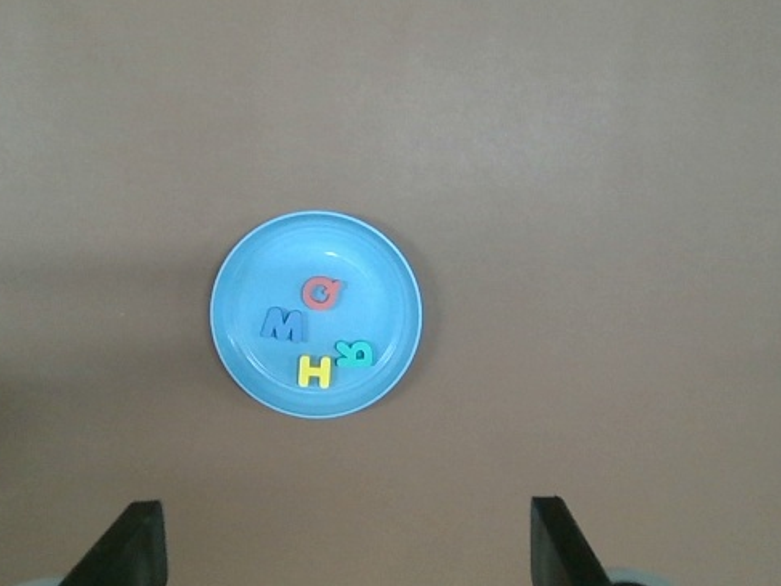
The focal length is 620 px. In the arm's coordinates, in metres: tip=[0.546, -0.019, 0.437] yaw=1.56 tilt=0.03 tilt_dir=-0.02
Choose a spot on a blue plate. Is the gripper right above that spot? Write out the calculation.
Blue plate: pixel (239, 358)
Going straight down, the gripper lands at: (375, 279)
Error right in the image ≈ -0.129 m
Error up in the image ≈ -0.073 m
Image right, in the arm's axes = (cos(yaw), sin(yaw)) = (cos(1.56), sin(1.56)) = (0.011, 1.000)
Image up, in the arm's axes = (-sin(yaw), cos(yaw)) = (-1.000, 0.011)
Move = error right × image right + error up × image up = -0.129 × (0.011, 1.000) + (-0.073) × (-1.000, 0.011) = (0.072, -0.130) m
Target = tip + move = (0.546, -0.019) + (0.072, -0.130) = (0.618, -0.149) m
Length of the move = √(0.072² + (-0.130)²) = 0.149 m
Lined up (within 0.02 m)? 0.149 ≥ 0.02, so no
